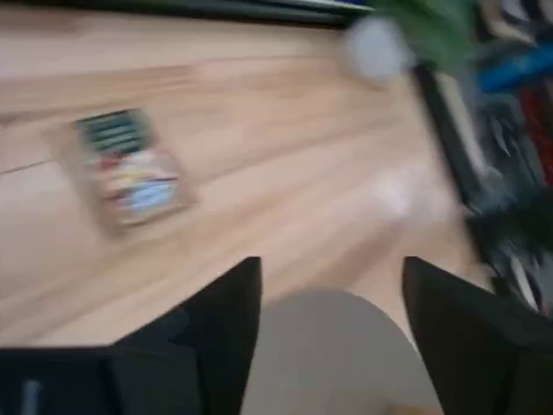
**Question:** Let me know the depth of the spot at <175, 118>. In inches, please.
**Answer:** That's 11 in.

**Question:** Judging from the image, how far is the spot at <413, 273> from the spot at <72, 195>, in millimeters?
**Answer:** I get 197 mm.

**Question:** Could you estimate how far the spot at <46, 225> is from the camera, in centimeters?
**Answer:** Roughly 21 cm from the viewpoint.

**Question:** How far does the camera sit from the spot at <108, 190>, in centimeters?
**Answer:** Around 23 cm.

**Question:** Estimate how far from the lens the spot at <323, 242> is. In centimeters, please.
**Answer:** Around 35 cm.

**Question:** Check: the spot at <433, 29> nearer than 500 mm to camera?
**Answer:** yes

